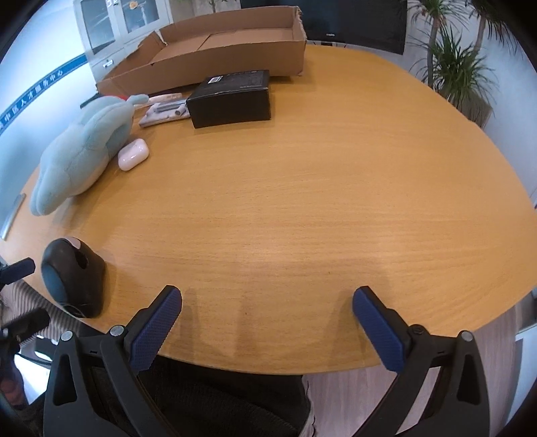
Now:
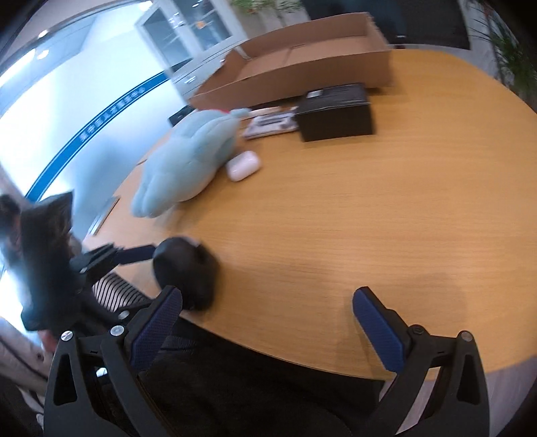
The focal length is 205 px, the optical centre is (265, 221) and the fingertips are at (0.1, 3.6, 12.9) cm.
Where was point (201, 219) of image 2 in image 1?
[92, 214]
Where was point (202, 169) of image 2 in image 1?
[92, 159]
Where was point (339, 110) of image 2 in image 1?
[232, 95]
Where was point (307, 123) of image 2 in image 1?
[199, 109]
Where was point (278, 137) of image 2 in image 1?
[173, 124]
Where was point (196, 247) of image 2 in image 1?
[78, 248]
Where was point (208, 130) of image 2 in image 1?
[99, 117]
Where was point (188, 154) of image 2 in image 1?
[80, 143]
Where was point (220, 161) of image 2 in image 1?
[112, 150]
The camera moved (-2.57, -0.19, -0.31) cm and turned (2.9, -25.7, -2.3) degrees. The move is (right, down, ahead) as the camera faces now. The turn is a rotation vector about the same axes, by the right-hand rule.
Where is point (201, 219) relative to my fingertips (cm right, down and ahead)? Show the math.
Same point in image 1: (92, 214)
Lens distortion: too large to triangulate
Estimated depth ≈ 25.5 cm
Right of the camera ≈ -8.2 cm
Down from the camera ≈ -0.3 cm
From the fingertips = (right, down, depth) - fingertips = (-8.2, -0.3, 25.5) - (0.1, 3.6, 12.9) = (-8.3, -3.9, 12.6) cm
Would the fingertips close on that exact spot? no
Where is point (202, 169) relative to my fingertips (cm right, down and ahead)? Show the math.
Same point in image 1: (92, 159)
Lens distortion: too large to triangulate
Estimated depth ≈ 23.9 cm
Right of the camera ≈ -7.8 cm
Down from the camera ≈ -6.4 cm
From the fingertips = (right, down, depth) - fingertips = (-7.8, -6.4, 23.9) - (0.1, 3.6, 12.9) = (-7.9, -10.0, 11.0) cm
Would the fingertips close on that exact spot? no
